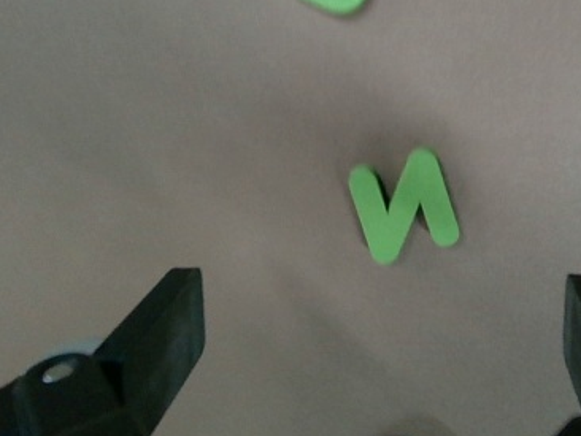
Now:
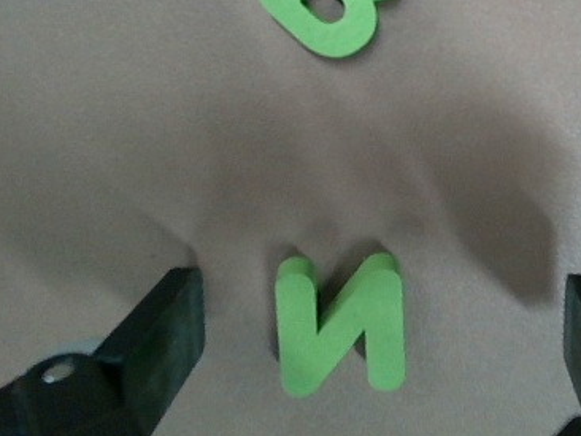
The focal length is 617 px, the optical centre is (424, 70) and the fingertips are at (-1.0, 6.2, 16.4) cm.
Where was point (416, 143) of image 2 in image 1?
[422, 64]
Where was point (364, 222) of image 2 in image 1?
[401, 128]
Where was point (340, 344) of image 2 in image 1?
[405, 217]
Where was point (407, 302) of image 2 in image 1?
[449, 179]
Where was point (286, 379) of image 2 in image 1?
[374, 251]
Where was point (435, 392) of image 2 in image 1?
[488, 242]
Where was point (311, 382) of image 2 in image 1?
[392, 251]
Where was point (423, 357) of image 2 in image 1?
[471, 218]
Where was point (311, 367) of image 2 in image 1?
[390, 239]
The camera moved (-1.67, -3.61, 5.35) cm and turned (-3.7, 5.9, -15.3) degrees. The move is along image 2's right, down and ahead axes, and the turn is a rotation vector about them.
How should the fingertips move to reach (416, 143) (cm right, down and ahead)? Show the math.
In image 1: (422, 64)
Lens distortion: small
Corrected for the turn = (422, 64) rotated by (3.7, -5.9, 15.3) degrees = (366, 16)
Parallax in y = 16 − 143 = -127 px
Pixels from centre = 16 − 70 = -54 px
Depth = (focal length × move down − pixels from centre × move ahead) ÷ parallax = (617 × (-3.61) − (-54) × 5.35) ÷ (-127) = (-2227.37 − (-288.9)) ÷ (-127) = -1938.47 ÷ (-127) = 15.3 cm
Right of the camera = (x − centre x) × depth ÷ focal length = (416 − 424) × 15.3 ÷ 617 = -0.2 cm
Down from the camera = (y − centre y) × depth ÷ focal length = (143 − 70) × 15.3 ÷ 617 = 1.8 cm
From the fingertips = (right, down, depth) − fingertips = (-0.2, 1.8, 15.3) − (-1.0, 6.2, 16.4) = (0.8, -4.4, -1.1) cm
Between the fingers? no
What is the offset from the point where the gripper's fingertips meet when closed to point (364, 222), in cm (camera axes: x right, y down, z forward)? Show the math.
In image 1: (401, 128)
Lens distortion: small
Corrected for the turn = (401, 128) rotated by (3.7, -5.9, 15.3) degrees = (328, 72)
Parallax in y = 72 − 222 = -150 px
Pixels from centre = 72 − 70 = 2 px
Depth = (focal length × move down − pixels from centre × move ahead) ÷ parallax = (617 × (-3.61) − 2 × 5.35) ÷ (-150) = (-2227.37 − 10.7) ÷ (-150) = -2238.07 ÷ (-150) = 14.9 cm
Right of the camera = (x − centre x) × depth ÷ focal length = (364 − 424) × 14.9 ÷ 617 = -1.4 cm
Down from the camera = (y − centre y) × depth ÷ focal length = (222 − 70) × 14.9 ÷ 617 = 3.7 cm
From the fingertips = (right, down, depth) − fingertips = (-1.4, 3.7, 14.9) − (-1.0, 6.2, 16.4) = (-0.4, -2.5, -1.5) cm
Between the fingers? no
